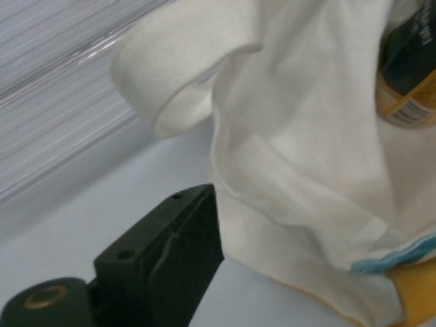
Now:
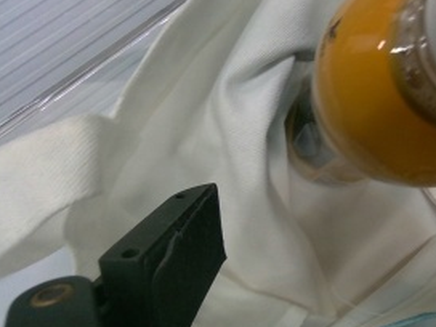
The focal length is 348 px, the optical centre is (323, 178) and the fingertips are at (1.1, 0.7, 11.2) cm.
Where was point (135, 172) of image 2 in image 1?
[240, 80]
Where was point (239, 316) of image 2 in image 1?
[329, 217]
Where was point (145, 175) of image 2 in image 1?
[246, 86]
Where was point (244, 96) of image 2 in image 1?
[361, 4]
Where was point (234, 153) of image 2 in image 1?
[348, 54]
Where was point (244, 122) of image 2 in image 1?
[362, 25]
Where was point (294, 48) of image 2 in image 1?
out of view
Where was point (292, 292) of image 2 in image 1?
[376, 205]
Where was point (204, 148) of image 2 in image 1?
[312, 55]
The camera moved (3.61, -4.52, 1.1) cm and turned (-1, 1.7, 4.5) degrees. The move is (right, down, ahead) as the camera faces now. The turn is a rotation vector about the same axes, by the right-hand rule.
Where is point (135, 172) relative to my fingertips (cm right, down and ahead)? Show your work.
Match in image 1: (240, 80)
Lens distortion: small
Corrected for the turn = (240, 80) rotated by (1, -1.7, -4.5) degrees = (221, 80)
Disparity in y = 80 - 172 = -92 px
Pixels from centre = 80 - 178 = -98 px
Depth = (focal length * move down - pixels from centre * move ahead) / disparity = (348 * (-4.52) - (-98) * 1.1) / (-92) = (-1572.96 - (-107.8)) / (-92) = -1465.16 / (-92) = 15.9 cm
Right of the camera = (x - centre x) * depth / focal length = (135 - 323) * 15.9 / 348 = -8.6 cm
Down from the camera = (y - centre y) * depth / focal length = (172 - 178) * 15.9 / 348 = -0.3 cm
Offset = (right, down, depth) - fingertips = (-8.6, -0.3, 15.9) - (1.1, 0.7, 11.2) = (-9.7, -1.0, 4.7) cm
Is that point where the fingertips would close? no
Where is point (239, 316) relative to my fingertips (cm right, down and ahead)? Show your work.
Match in image 1: (329, 217)
Lens distortion: small
Corrected for the turn = (329, 217) rotated by (1, -1.7, -4.5) degrees = (321, 211)
Disparity in y = 211 - 316 = -105 px
Pixels from centre = 211 - 178 = 33 px
Depth = (focal length * move down - pixels from centre * move ahead) / disparity = (348 * (-4.52) - 33 * 1.1) / (-105) = (-1572.96 - 36.3) / (-105) = -1609.26 / (-105) = 15.3 cm
Right of the camera = (x - centre x) * depth / focal length = (239 - 323) * 15.3 / 348 = -3.7 cm
Down from the camera = (y - centre y) * depth / focal length = (316 - 178) * 15.3 / 348 = 6.1 cm
Offset = (right, down, depth) - fingertips = (-3.7, 6.1, 15.3) - (1.1, 0.7, 11.2) = (-4.8, 5.4, 4.1) cm
Is that point where the fingertips would close? no
